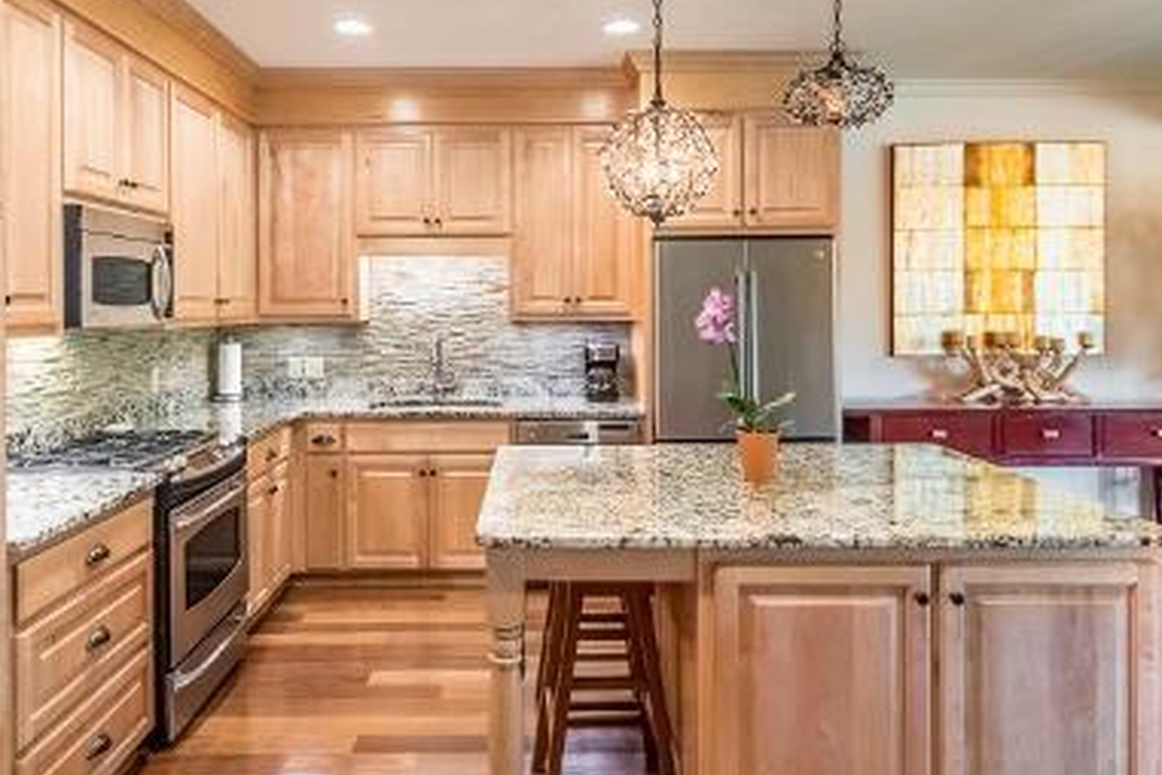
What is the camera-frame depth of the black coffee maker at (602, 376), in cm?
482.6
